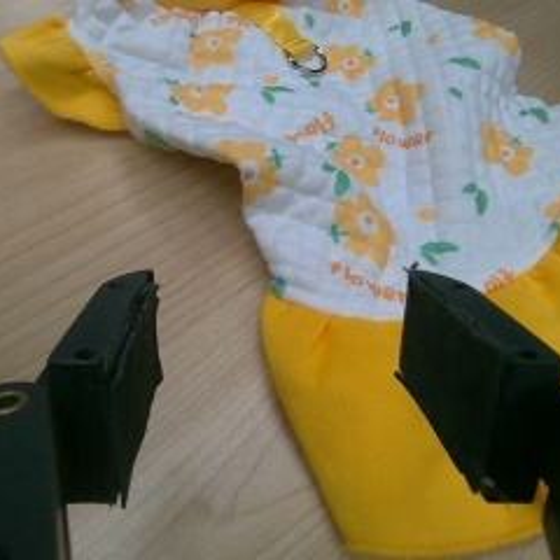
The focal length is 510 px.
How wide should I open the fingers to get around the yellow fabric at (40, 52), in cm? Round it. Tell me briefly. About 3 cm.
the depth at the garment, in cm? Round it. Tell me briefly. Maybe 21 cm.
I need the length of the yellow fabric at (40, 52). [cm] Round it. Tell me briefly. Roughly 5 cm.
